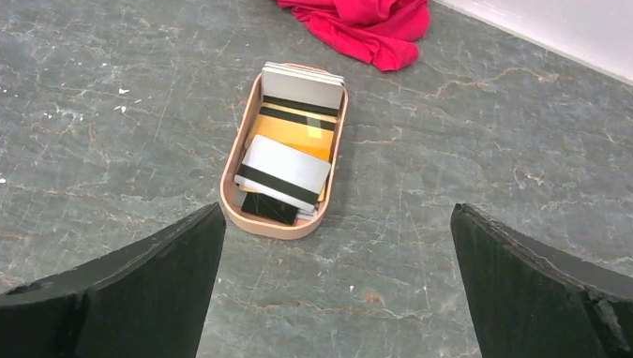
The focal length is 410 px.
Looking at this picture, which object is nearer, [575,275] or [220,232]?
[575,275]

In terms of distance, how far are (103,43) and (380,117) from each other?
34.2cm

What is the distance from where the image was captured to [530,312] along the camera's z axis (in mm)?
87

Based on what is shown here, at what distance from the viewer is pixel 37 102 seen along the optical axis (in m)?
0.449

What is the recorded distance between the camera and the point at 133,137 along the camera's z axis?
441mm

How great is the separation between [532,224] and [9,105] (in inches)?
22.74

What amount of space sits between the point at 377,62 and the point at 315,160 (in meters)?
0.172

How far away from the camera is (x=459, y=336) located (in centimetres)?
37.6

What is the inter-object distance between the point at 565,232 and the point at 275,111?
0.349m

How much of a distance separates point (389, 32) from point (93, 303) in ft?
1.638

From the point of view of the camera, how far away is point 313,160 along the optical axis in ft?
1.379

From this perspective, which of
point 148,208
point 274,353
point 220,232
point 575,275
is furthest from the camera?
point 148,208

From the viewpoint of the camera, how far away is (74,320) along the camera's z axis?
70 millimetres

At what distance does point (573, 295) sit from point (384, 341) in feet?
1.068

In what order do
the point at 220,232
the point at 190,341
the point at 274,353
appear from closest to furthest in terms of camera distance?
the point at 190,341 < the point at 220,232 < the point at 274,353

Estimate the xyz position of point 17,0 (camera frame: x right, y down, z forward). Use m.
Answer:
(-0.366, -0.220, 0.510)

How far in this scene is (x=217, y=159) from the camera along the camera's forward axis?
0.437m

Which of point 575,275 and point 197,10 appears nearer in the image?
point 575,275

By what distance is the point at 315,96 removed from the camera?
0.441 m

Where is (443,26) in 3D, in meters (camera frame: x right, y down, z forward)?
(0.181, -0.217, 0.559)

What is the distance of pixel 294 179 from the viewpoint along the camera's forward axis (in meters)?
0.414

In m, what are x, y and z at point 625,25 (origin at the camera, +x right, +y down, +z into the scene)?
(0.418, -0.207, 0.512)

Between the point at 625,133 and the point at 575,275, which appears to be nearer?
the point at 575,275
